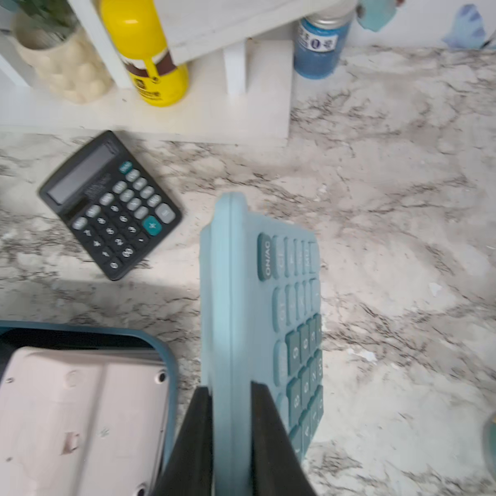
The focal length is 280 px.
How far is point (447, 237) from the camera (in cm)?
33.0
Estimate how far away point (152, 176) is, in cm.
37.7
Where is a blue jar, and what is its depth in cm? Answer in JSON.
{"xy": [322, 32], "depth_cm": 32.5}
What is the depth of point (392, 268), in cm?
32.7
